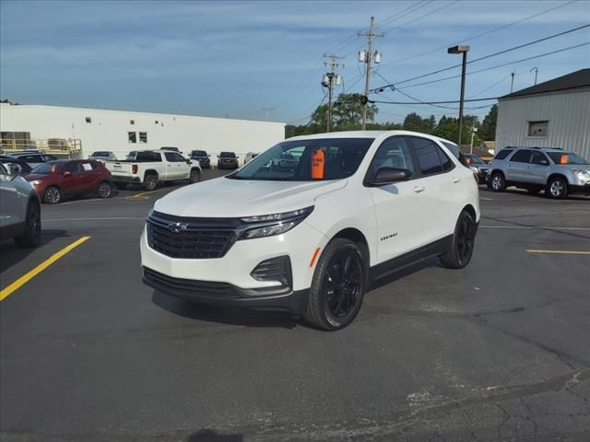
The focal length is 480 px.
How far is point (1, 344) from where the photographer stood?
4.00 metres

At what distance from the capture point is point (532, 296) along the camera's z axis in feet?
17.5

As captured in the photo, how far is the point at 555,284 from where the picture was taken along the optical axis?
5.78 m

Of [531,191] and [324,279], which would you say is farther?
[531,191]

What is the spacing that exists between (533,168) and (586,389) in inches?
660

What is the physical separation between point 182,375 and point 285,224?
1.34 metres

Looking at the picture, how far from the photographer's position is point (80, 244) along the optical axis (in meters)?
7.83

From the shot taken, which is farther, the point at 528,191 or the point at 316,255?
the point at 528,191

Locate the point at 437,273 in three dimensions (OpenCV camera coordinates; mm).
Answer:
(1858, 679, 6246)

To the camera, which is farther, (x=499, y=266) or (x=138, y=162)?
(x=138, y=162)

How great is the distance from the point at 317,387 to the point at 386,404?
1.61 feet

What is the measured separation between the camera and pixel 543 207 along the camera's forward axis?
572 inches

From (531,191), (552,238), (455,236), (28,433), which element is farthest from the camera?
(531,191)

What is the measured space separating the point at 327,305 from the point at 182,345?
4.12 ft

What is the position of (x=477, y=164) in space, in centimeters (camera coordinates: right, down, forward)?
(956, -298, 2514)

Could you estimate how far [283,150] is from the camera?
548cm

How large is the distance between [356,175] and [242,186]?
1065mm

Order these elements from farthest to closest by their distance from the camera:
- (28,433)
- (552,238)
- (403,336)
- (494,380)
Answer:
(552,238) > (403,336) > (494,380) > (28,433)

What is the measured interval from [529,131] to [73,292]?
28504 millimetres

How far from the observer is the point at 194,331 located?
167 inches

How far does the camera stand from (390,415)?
2.97 m

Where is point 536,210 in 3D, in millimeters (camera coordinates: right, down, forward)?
(6919, -304, 13742)

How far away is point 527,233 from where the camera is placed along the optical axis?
372 inches
